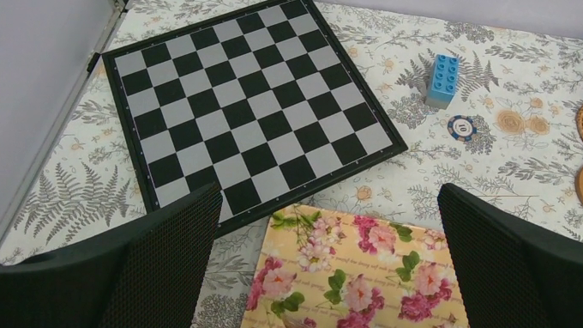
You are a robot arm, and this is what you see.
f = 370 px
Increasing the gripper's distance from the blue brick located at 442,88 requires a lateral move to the left.
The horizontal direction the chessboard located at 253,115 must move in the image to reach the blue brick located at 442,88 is right.
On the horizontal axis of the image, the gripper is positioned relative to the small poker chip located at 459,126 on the left.
